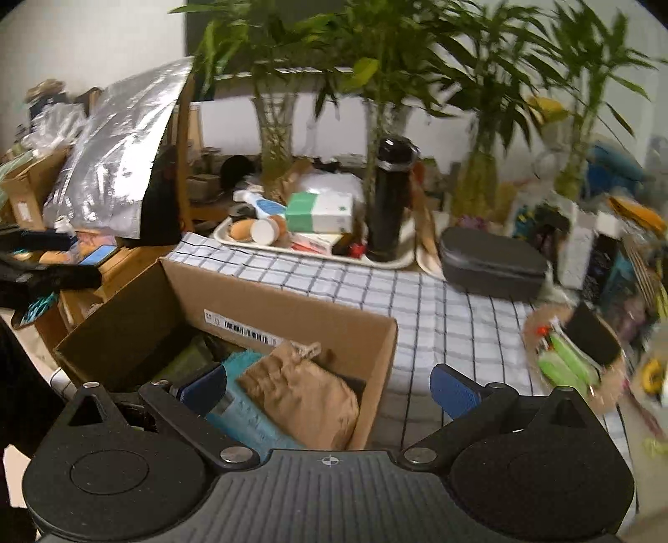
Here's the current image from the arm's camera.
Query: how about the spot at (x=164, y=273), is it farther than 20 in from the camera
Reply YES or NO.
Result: NO
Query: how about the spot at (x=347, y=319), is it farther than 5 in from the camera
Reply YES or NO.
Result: YES
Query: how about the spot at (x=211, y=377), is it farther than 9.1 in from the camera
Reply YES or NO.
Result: NO
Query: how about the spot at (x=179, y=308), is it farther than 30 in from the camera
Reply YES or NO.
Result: NO
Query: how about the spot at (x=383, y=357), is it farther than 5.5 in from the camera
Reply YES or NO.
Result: YES
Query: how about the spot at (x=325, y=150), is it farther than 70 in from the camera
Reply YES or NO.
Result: NO
